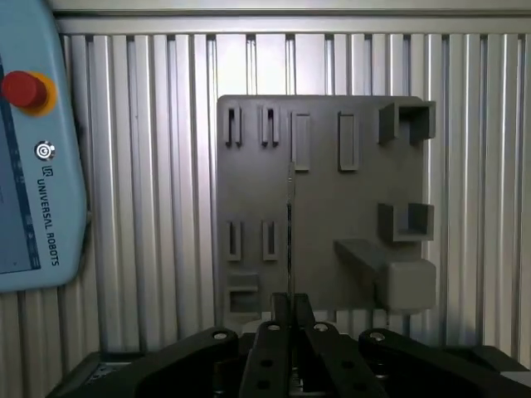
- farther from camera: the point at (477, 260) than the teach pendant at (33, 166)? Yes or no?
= yes
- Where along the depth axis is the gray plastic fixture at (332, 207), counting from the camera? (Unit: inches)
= 12.9
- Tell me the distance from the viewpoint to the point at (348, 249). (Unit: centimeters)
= 28.7
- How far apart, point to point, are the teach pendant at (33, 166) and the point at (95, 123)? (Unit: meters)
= 0.071
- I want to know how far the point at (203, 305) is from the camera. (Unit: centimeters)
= 33.5
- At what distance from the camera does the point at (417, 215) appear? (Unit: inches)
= 12.4
